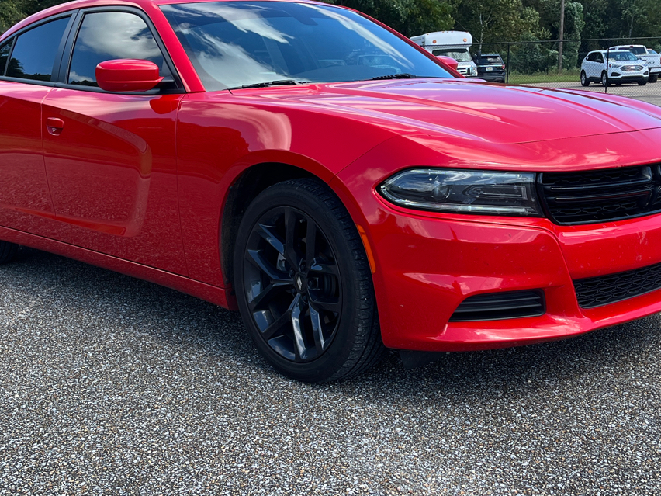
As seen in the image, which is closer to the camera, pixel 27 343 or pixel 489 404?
pixel 489 404

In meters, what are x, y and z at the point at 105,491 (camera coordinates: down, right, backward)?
(0.72, -0.66, -2.65)

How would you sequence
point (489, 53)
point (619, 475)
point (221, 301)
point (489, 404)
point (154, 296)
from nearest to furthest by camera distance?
point (619, 475) < point (489, 404) < point (221, 301) < point (154, 296) < point (489, 53)

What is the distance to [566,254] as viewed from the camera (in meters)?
2.97

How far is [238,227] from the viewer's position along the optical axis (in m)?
3.64

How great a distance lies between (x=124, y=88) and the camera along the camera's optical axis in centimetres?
381

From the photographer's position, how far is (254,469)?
2.76m

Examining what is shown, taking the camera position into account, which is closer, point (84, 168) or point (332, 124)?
point (332, 124)

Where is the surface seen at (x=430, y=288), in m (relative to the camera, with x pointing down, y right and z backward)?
(0.13, 0.34, -2.96)

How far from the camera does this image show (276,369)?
11.5 feet

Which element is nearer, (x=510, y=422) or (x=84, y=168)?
(x=510, y=422)

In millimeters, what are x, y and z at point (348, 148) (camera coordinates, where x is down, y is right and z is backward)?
(-348, 65, -3116)

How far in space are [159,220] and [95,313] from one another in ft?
2.70

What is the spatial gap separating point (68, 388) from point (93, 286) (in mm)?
1626

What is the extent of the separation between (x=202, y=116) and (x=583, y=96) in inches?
67.0

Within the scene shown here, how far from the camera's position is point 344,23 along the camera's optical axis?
4632 mm

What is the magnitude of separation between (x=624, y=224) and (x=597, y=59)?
38.6 meters

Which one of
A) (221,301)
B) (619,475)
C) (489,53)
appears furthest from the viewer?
(489,53)

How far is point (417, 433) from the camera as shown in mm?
2982

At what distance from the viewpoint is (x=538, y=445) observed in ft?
9.31

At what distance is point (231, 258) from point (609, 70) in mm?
36953

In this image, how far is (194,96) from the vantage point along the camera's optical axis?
3.80 metres

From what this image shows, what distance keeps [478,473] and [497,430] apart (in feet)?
1.01
